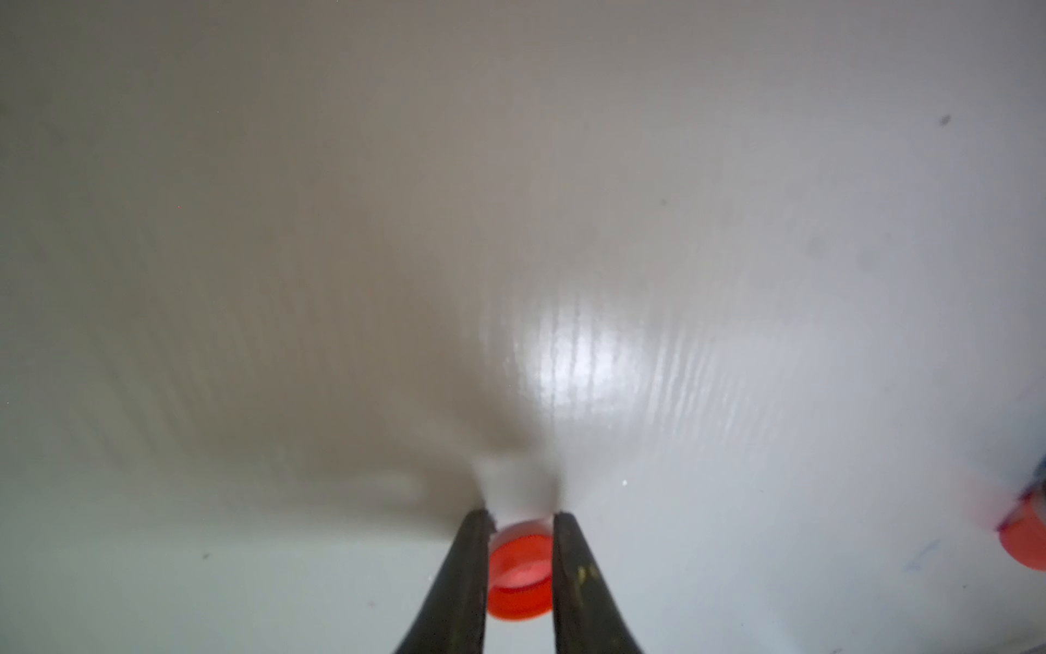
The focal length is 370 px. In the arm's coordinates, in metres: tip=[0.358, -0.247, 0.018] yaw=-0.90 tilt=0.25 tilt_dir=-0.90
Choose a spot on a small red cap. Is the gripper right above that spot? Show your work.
Small red cap: pixel (521, 562)
Where the gripper would land: (521, 530)
Offset right in the picture: about -0.001 m
Offset up in the picture: about -0.007 m
Picture right, in the arm's axes = (cos(yaw), sin(yaw)) = (cos(-0.90), sin(-0.90)) = (0.622, -0.783)
Picture up, in the arm's axes = (-sin(yaw), cos(yaw)) = (0.783, 0.622)
Move = offset right * picture right + offset up * picture up = -0.001 * (0.622, -0.783) + (-0.007) * (0.783, 0.622) = (-0.006, -0.004) m
Target = tip + move = (0.358, -0.247) + (-0.006, -0.004) = (0.352, -0.251) m
Distance to move = sqrt((-0.006)^2 + (-0.004)^2) = 0.007 m
Lined up (within 0.02 m)? 0.007 < 0.02, so yes
